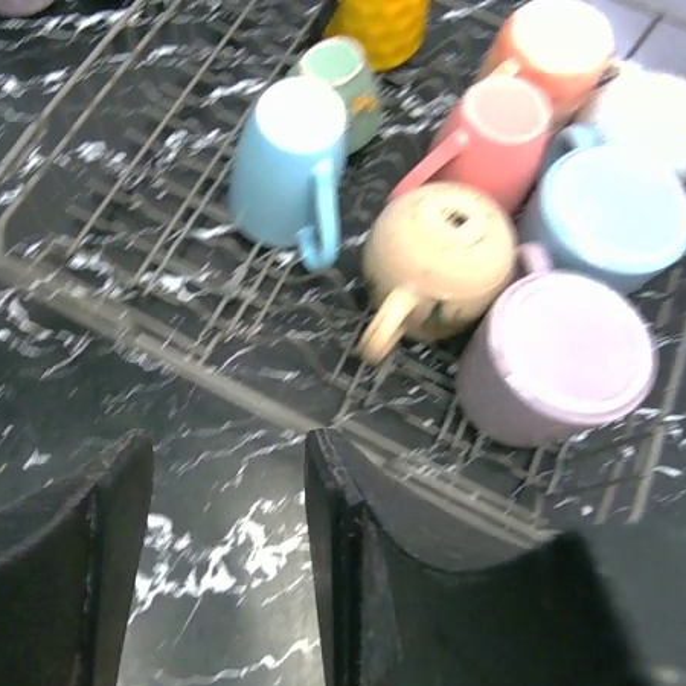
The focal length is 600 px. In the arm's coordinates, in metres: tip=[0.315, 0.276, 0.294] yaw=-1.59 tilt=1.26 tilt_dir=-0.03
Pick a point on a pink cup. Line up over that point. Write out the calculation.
Pink cup: at (560, 359)
Where the gripper would land: (230, 549)
Offset right in the picture ≈ 0.196 m
Offset up in the picture ≈ 0.099 m
Picture right, in the arm's axes = (cos(yaw), sin(yaw)) = (cos(-1.59), sin(-1.59)) = (-0.019, -1.000)
Picture up, in the arm's axes = (-sin(yaw), cos(yaw)) = (1.000, -0.019)
Move = offset right · picture right + offset up · picture up = 0.196 · (-0.019, -1.000) + 0.099 · (1.000, -0.019) = (0.095, -0.198) m
New position = tip + move = (0.315, 0.276) + (0.095, -0.198) = (0.410, 0.078) m
Distance to move = √(0.095² + (-0.198)²) = 0.220 m
Lined up already (within 0.02 m)? 0.220 ≥ 0.02, so no
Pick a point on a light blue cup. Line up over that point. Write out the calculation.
Light blue cup: at (288, 159)
Where the gripper would land: (230, 549)
Offset right in the picture ≈ 0.036 m
Offset up in the picture ≈ 0.231 m
Picture right, in the arm's axes = (cos(yaw), sin(yaw)) = (cos(-1.59), sin(-1.59)) = (-0.019, -1.000)
Picture up, in the arm's axes = (-sin(yaw), cos(yaw)) = (1.000, -0.019)
Move = offset right · picture right + offset up · picture up = 0.036 · (-0.019, -1.000) + 0.231 · (1.000, -0.019) = (0.230, -0.040) m
New position = tip + move = (0.315, 0.276) + (0.230, -0.040) = (0.545, 0.236) m
Distance to move = √(0.230² + (-0.040)²) = 0.233 m
Lined up already (within 0.02 m)? 0.233 ≥ 0.02, so no
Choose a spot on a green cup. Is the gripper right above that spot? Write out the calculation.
Green cup: at (337, 60)
Where the gripper would land: (230, 549)
Offset right in the picture ≈ 0.078 m
Offset up in the picture ≈ 0.349 m
Picture right, in the arm's axes = (cos(yaw), sin(yaw)) = (cos(-1.59), sin(-1.59)) = (-0.019, -1.000)
Picture up, in the arm's axes = (-sin(yaw), cos(yaw)) = (1.000, -0.019)
Move = offset right · picture right + offset up · picture up = 0.078 · (-0.019, -1.000) + 0.349 · (1.000, -0.019) = (0.348, -0.085) m
New position = tip + move = (0.315, 0.276) + (0.348, -0.085) = (0.663, 0.191) m
Distance to move = √(0.348² + (-0.085)²) = 0.358 m
Lined up (within 0.02 m)? 0.358 ≥ 0.02, so no
